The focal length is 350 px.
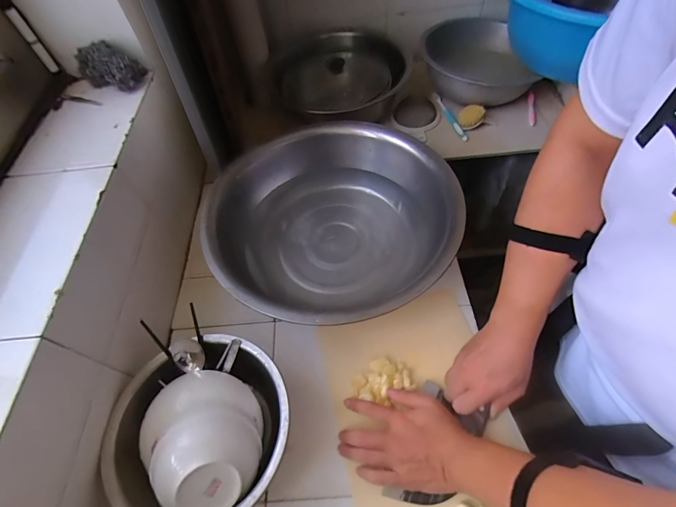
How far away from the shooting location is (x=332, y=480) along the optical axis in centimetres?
46.4

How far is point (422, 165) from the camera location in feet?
1.98

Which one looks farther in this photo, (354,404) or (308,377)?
(308,377)

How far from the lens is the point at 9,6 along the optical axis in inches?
19.69

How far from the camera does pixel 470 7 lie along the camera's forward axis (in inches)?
34.49

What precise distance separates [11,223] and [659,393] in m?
0.75

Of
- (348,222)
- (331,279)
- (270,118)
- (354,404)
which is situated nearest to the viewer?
(354,404)

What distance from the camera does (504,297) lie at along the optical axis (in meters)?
0.44

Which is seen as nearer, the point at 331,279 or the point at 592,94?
the point at 592,94

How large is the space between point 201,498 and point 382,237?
45.3cm

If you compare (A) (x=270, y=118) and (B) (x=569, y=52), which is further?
(A) (x=270, y=118)

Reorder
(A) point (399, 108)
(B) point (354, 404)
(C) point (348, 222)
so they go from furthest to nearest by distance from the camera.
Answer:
(A) point (399, 108)
(C) point (348, 222)
(B) point (354, 404)

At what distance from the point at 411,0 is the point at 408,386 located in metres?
0.92

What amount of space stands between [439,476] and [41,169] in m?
0.68

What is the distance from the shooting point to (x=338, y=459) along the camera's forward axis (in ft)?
1.56

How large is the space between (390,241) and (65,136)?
55.1 cm

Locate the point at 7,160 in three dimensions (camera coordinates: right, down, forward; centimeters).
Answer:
(-47.1, -13.3, 49.5)

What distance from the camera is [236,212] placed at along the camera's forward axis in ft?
2.12

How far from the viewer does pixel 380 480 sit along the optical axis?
1.404 feet

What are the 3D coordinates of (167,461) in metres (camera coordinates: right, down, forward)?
(-0.186, 0.227, 0.380)

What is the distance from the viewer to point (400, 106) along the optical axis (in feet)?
2.83

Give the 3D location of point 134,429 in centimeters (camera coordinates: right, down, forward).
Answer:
(-25.5, 22.1, 43.5)

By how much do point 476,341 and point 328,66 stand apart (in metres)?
0.66
